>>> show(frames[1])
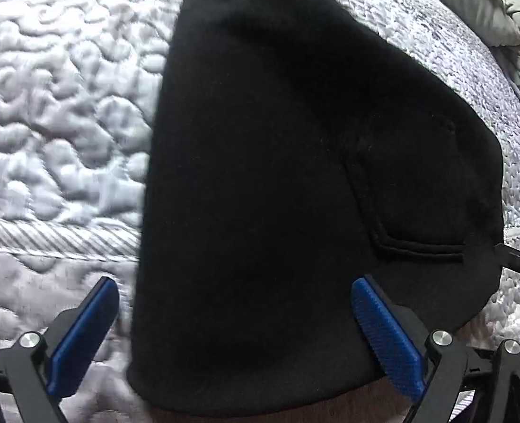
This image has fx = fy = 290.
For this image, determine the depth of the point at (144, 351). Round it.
Approximately 4 inches
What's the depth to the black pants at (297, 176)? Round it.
Approximately 5 inches
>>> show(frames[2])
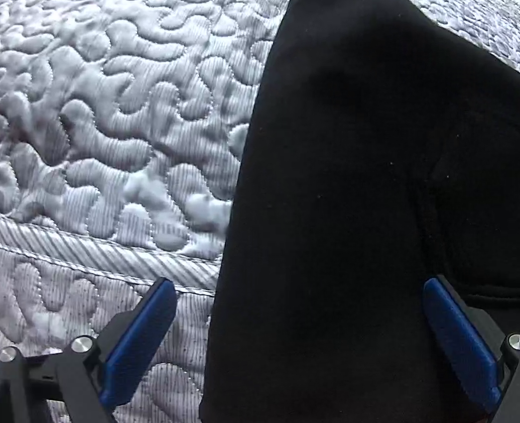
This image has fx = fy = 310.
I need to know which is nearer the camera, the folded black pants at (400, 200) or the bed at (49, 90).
The folded black pants
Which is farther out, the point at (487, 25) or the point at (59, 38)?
The point at (487, 25)
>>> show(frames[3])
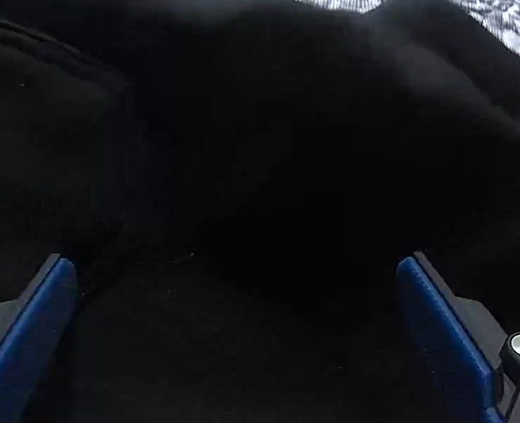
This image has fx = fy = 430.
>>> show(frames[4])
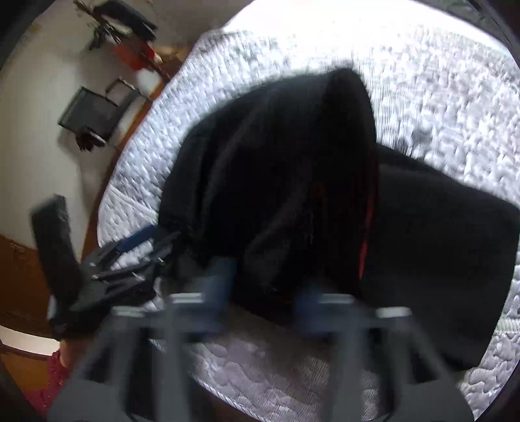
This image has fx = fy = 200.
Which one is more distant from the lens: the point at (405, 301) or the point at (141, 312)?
The point at (405, 301)
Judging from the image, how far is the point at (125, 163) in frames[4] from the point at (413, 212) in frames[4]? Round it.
Approximately 22 inches
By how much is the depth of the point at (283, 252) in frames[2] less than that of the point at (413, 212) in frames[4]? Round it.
1 inch
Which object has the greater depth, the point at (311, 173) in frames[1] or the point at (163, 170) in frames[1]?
The point at (311, 173) in frames[1]
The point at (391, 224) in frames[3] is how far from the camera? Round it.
Approximately 5 inches
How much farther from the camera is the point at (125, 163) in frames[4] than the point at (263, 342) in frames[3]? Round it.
11 inches
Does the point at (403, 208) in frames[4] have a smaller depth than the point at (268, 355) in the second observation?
No
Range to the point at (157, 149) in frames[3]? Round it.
Approximately 5 inches
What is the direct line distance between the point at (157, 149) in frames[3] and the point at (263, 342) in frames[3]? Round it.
Approximately 3 inches
